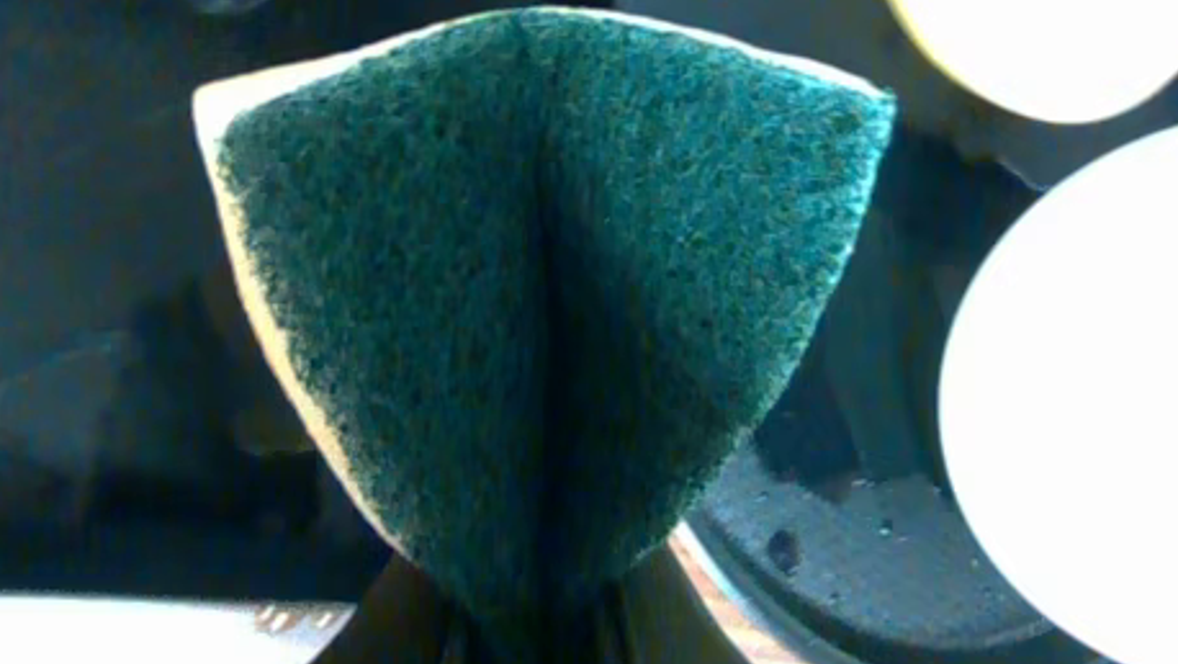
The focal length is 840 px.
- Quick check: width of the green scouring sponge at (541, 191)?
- I'd estimate 5cm.
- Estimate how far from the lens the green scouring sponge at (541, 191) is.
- Looks like 8cm.
